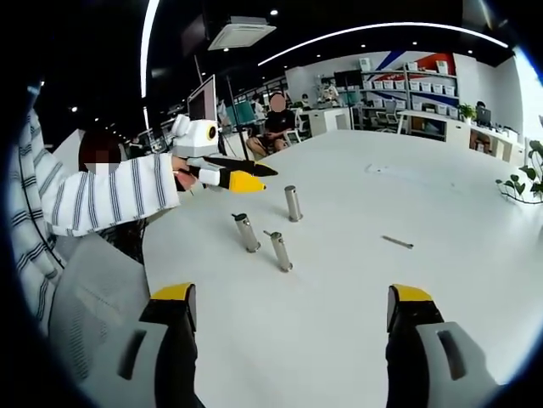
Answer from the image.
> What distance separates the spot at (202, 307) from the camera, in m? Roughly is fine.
0.20 metres or so.
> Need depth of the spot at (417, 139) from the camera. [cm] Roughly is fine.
Roughly 67 centimetres from the viewpoint.
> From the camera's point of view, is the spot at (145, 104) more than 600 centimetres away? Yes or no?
no
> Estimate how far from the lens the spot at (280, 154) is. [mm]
The depth is 762 millimetres.
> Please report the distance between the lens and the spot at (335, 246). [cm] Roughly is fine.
Roughly 26 centimetres from the viewpoint.
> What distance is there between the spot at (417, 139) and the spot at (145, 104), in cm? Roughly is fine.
Looks like 595 centimetres.
